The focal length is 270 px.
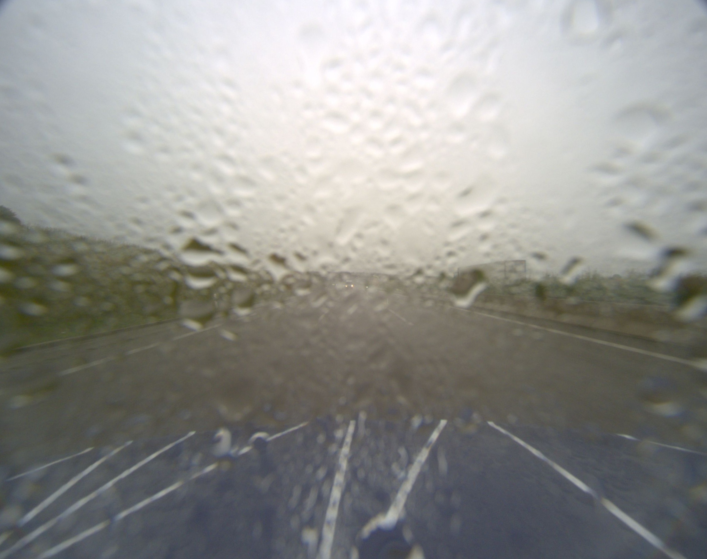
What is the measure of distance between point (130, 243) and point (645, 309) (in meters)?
45.5

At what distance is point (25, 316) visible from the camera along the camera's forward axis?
392 inches

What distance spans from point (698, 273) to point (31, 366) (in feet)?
51.2

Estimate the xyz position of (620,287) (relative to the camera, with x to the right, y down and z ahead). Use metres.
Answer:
(8.47, 0.27, 8.50)

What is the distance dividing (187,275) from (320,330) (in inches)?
796

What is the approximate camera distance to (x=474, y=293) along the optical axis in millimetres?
17307

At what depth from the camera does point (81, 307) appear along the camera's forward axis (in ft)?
39.6

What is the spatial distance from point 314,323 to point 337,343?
4.04 m

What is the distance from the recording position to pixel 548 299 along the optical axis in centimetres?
1091

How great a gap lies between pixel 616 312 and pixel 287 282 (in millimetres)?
60173

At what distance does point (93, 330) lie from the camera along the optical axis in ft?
36.5

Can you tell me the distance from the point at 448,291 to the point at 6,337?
22.8m

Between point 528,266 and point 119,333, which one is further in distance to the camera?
point 528,266

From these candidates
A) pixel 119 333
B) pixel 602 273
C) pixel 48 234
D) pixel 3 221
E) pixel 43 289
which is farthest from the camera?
pixel 48 234

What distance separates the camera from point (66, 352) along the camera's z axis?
283 inches

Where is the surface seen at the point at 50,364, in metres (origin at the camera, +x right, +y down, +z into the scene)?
(-6.94, 1.94, 6.09)

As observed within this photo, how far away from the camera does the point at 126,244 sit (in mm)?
30391

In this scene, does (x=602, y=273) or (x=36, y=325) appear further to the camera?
(x=36, y=325)

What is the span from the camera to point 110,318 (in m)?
12.9

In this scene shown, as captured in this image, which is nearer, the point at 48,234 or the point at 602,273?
the point at 602,273

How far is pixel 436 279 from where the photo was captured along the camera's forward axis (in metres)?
25.9

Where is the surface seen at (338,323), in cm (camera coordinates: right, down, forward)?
(-63, 183, 1101)

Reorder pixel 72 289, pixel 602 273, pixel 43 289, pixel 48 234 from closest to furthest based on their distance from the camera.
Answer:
pixel 602 273, pixel 43 289, pixel 72 289, pixel 48 234
